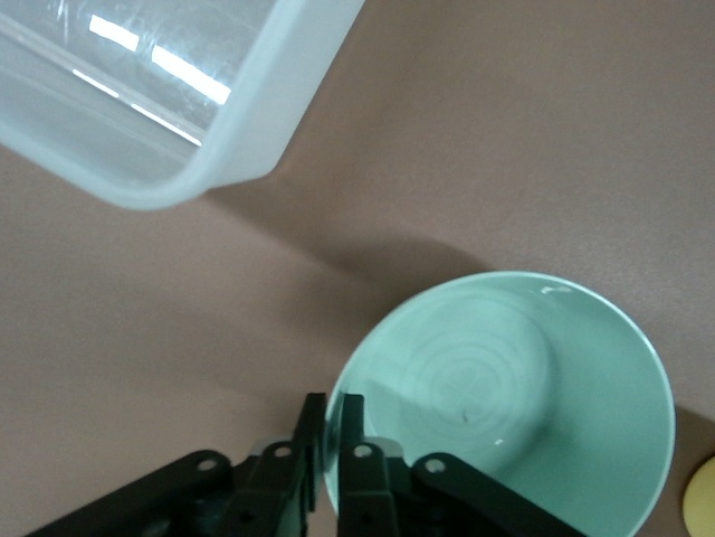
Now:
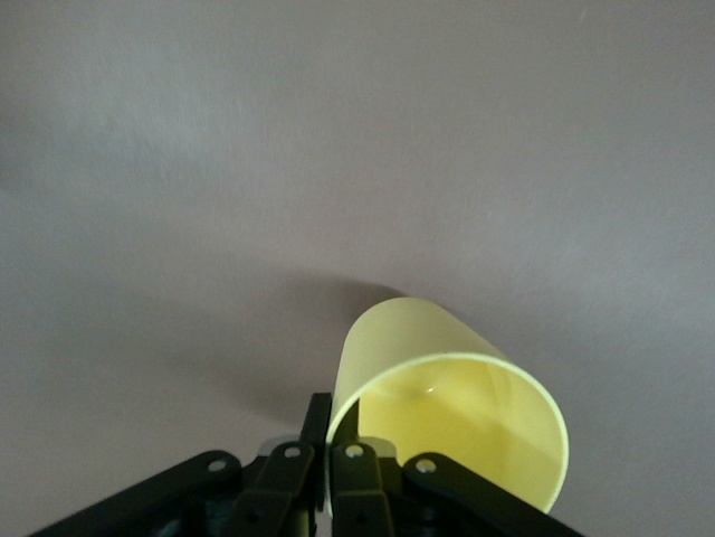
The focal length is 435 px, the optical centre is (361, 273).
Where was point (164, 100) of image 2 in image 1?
[573, 197]
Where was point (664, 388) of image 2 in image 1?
out of view
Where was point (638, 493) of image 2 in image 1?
out of view
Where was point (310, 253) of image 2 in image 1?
[695, 377]
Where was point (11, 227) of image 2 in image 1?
[373, 326]
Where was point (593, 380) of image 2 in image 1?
out of view
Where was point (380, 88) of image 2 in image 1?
out of view
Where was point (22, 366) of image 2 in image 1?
hidden
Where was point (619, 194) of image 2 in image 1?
out of view
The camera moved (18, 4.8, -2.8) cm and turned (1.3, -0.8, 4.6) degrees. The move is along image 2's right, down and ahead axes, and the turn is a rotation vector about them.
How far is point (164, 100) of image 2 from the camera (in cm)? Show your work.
Same point in image 1: (573, 197)
Lens distortion: small
Corrected for the turn = (573, 197) rotated by (-1.3, 0.8, -4.6) degrees = (573, 190)
Parallax in x = 573 - 164 = 409 px
Pixels from centre = 573 - 361 = 212 px
Depth = (focal length × move right - pixels from centre × move ahead) / parallax = (435 × 18 - 212 × (-2.8)) / 409 = (7830 - (-593.6)) / 409 = 8423.6 / 409 = 20.6 cm
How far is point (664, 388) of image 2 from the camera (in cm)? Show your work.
Same point in image 1: out of view, so can't triangulate
Depth by eye ≈ 23.2 cm
